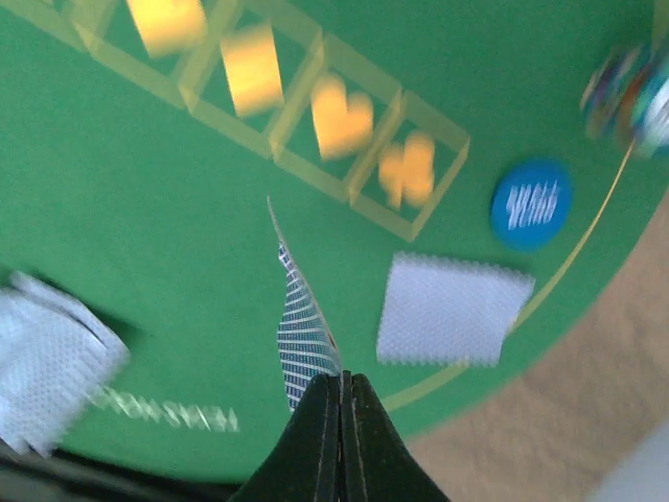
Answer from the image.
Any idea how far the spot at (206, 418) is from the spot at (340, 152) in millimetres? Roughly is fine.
176 mm.

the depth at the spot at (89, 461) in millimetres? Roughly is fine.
245 mm.

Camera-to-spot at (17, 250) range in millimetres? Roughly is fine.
196 mm.

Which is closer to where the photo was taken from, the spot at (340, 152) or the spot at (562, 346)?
The spot at (340, 152).

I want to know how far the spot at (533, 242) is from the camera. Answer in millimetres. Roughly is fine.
238 mm.

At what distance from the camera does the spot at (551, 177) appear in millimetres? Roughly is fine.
227 mm.

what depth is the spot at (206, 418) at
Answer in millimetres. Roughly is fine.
245 mm.

